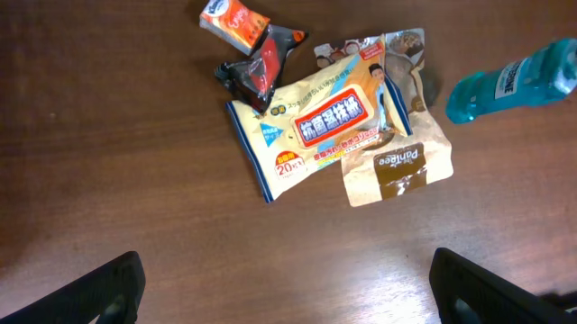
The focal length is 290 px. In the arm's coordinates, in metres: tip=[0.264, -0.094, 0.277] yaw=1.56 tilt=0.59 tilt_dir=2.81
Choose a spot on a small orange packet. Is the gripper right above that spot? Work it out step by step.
Small orange packet: pixel (233, 22)
Where the gripper would land: (242, 210)
Gap right in the picture ≈ -0.018 m
Gap up in the picture ≈ 0.230 m
Picture right, in the arm's axes = (cos(yaw), sin(yaw)) = (cos(1.56), sin(1.56)) = (0.011, 1.000)
Picture up, in the arm's axes = (-sin(yaw), cos(yaw)) = (-1.000, 0.011)
Move = gap right × picture right + gap up × picture up = -0.018 × (0.011, 1.000) + 0.230 × (-1.000, 0.011) = (-0.230, -0.015) m
Target = tip + move = (0.264, -0.094) + (-0.230, -0.015) = (0.034, -0.109) m
Length of the move = √((-0.230)² + (-0.015)²) = 0.230 m
Lined up (within 0.02 m)? 0.230 ≥ 0.02, so no
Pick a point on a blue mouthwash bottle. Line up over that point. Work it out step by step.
Blue mouthwash bottle: pixel (535, 81)
Where the gripper would land: (242, 210)
Gap right in the picture ≈ 0.288 m
Gap up in the picture ≈ 0.138 m
Picture right, in the arm's axes = (cos(yaw), sin(yaw)) = (cos(1.56), sin(1.56)) = (0.011, 1.000)
Picture up, in the arm's axes = (-sin(yaw), cos(yaw)) = (-1.000, 0.011)
Move = gap right × picture right + gap up × picture up = 0.288 × (0.011, 1.000) + 0.138 × (-1.000, 0.011) = (-0.135, 0.290) m
Target = tip + move = (0.264, -0.094) + (-0.135, 0.290) = (0.129, 0.196) m
Length of the move = √((-0.135)² + 0.290²) = 0.320 m
Already lined up (within 0.02 m)? 0.320 ≥ 0.02, so no
